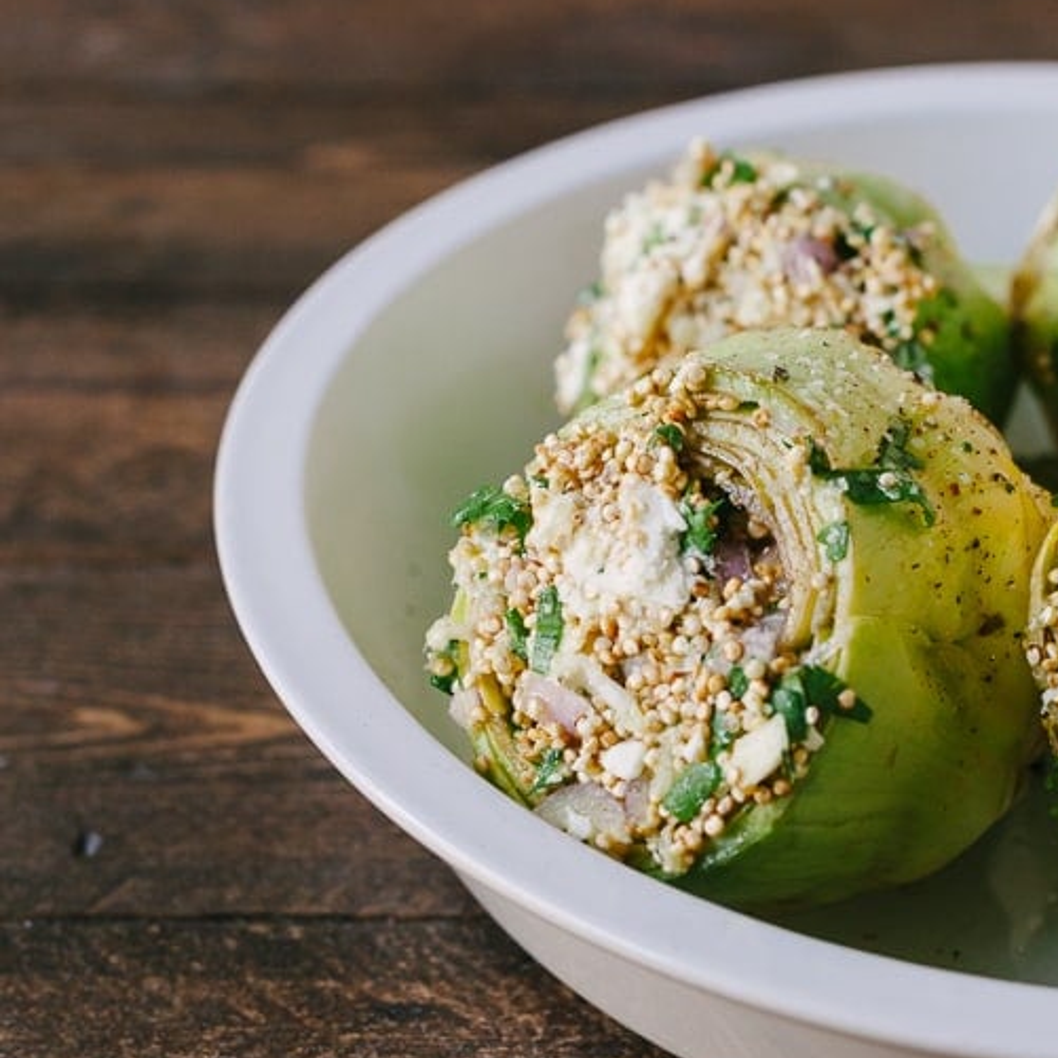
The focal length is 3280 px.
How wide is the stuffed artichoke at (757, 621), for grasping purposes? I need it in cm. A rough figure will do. 8 cm
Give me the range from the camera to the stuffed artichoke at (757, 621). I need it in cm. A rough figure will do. 45 cm
